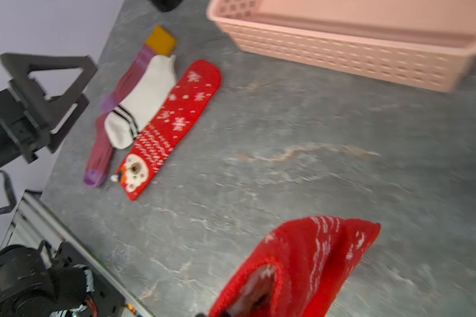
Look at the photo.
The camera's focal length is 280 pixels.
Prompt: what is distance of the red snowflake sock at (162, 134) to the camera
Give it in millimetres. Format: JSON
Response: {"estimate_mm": 467}

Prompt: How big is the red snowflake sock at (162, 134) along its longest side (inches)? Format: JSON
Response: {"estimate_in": 9.4}

